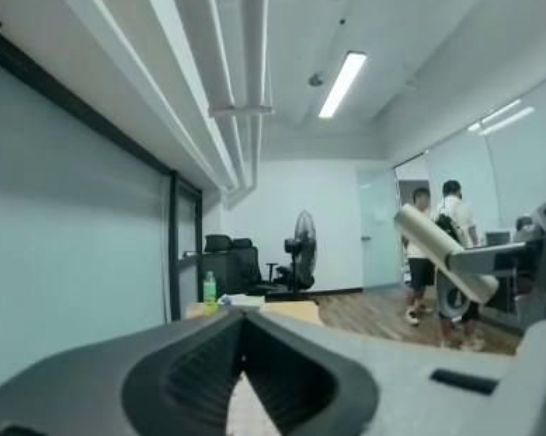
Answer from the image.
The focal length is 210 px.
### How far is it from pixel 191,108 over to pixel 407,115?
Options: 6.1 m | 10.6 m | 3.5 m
3.5 m

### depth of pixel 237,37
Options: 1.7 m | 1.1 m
1.7 m

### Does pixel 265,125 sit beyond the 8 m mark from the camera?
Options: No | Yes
No

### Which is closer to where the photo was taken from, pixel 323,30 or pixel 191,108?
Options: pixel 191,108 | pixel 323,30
pixel 191,108

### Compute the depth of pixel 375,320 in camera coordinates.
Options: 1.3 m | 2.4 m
2.4 m

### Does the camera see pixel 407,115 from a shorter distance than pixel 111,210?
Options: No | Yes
No

